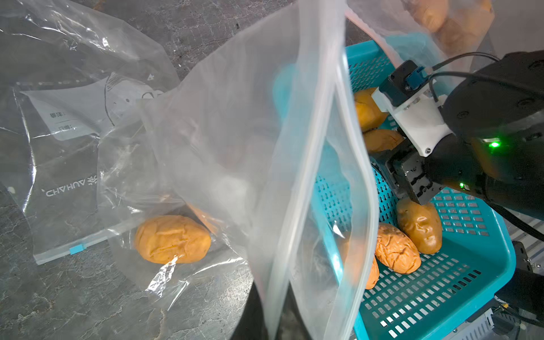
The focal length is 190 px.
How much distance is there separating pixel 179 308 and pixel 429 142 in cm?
37.0

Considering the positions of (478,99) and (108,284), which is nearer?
(478,99)

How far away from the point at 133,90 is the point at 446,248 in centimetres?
54.8

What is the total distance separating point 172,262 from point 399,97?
33.1 cm

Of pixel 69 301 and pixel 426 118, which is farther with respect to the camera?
pixel 69 301

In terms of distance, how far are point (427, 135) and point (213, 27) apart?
344mm

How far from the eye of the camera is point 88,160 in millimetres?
261

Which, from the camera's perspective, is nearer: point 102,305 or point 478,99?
point 478,99

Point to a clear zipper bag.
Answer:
(265, 147)

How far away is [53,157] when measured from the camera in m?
0.25

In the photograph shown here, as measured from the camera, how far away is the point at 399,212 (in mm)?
328

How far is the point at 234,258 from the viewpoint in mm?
288

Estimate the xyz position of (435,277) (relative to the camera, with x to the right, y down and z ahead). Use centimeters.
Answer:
(24.4, 16.1, 28.3)

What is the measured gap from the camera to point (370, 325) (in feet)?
0.83

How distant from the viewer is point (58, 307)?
24.2cm

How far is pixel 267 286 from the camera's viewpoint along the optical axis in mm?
73

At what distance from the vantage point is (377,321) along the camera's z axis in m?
0.25

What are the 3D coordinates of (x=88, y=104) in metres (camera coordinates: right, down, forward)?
(-0.253, -0.075, 0.262)
